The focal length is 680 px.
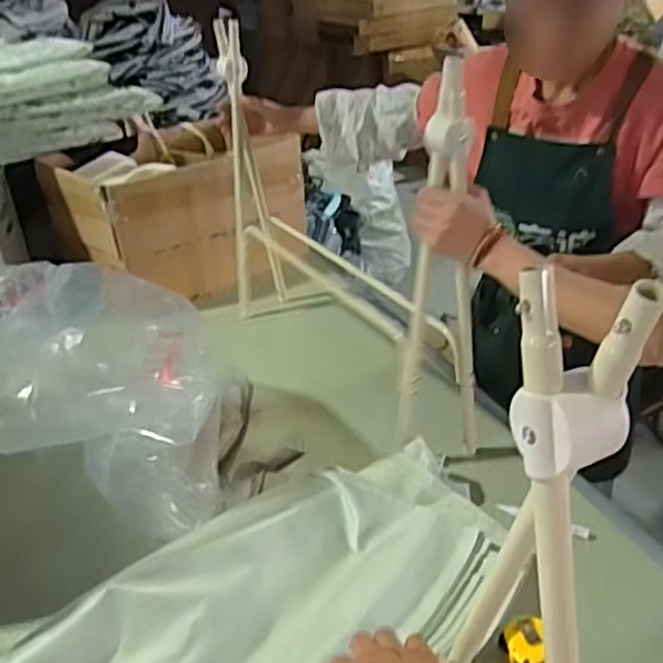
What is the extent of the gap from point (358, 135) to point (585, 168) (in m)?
0.507

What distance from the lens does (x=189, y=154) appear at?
197.0 cm

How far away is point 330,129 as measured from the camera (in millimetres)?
1443

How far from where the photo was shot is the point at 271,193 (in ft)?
5.775

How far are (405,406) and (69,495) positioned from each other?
25.80 inches

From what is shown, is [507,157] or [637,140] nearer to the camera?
[637,140]

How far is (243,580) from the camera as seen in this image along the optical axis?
82.0 centimetres

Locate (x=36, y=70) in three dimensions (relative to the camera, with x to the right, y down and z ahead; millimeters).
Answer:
(-657, -580, 1617)

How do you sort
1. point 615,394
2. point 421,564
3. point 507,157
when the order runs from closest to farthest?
point 615,394 → point 421,564 → point 507,157

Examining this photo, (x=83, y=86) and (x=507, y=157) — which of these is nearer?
(x=507, y=157)

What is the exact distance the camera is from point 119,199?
149.1cm

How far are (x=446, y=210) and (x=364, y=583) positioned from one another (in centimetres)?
47.6

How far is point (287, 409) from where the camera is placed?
1287mm

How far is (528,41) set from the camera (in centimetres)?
103.8

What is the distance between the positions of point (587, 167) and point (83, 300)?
0.843 meters

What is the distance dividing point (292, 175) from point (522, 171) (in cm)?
76.2

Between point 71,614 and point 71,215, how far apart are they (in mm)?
1083

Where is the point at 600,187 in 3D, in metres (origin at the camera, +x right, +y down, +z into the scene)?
(0.433, -0.231, 1.090)

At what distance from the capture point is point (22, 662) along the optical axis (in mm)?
705

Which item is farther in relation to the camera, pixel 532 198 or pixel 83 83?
pixel 83 83

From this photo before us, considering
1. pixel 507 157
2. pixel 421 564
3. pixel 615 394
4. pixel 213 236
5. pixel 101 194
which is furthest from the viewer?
pixel 213 236

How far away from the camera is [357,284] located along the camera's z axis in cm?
169.4

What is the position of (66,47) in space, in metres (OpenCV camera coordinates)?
(-0.643, -0.690, 1.763)
